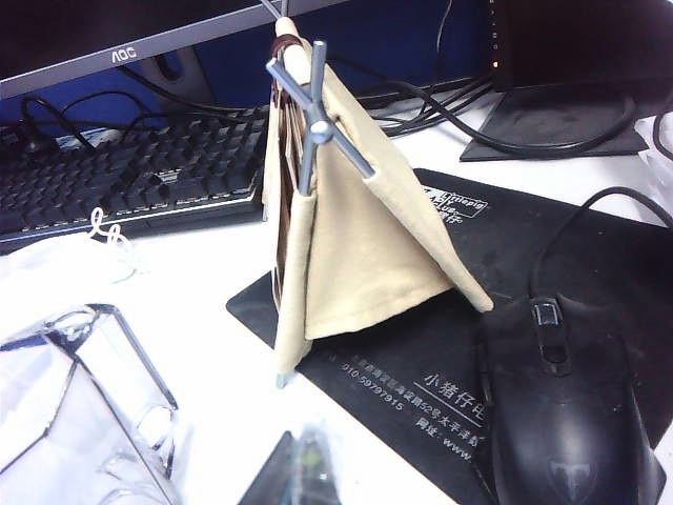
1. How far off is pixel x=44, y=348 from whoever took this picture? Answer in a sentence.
The camera is 0.192 meters from pixel x=44, y=348.
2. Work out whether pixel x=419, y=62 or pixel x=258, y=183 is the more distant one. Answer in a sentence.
The more distant is pixel x=419, y=62.
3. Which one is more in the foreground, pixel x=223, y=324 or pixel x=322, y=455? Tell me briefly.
Pixel x=322, y=455.
